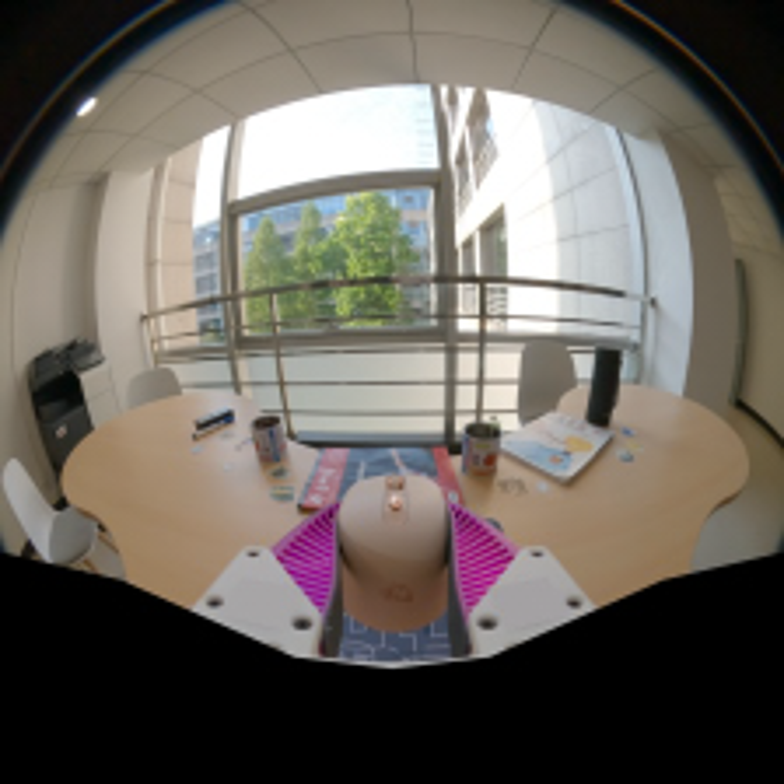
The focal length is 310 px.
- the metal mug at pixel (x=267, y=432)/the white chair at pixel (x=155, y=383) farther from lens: the white chair
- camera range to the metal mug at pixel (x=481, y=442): 53 centimeters
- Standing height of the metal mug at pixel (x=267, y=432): 8 centimeters
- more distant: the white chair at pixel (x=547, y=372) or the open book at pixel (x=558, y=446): the white chair
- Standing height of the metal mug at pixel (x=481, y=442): 8 centimeters
